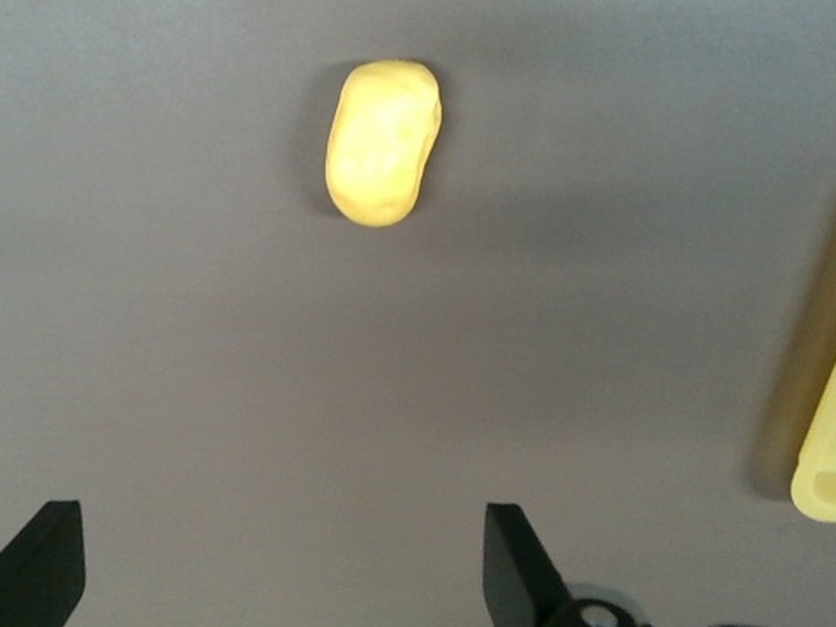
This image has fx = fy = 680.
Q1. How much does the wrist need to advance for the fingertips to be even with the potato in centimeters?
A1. That'd be 18.5 cm.

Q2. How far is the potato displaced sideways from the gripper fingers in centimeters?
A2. Just about 4.1 cm to the right.

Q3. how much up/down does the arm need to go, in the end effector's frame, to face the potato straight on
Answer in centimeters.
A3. Move 13.3 cm up.

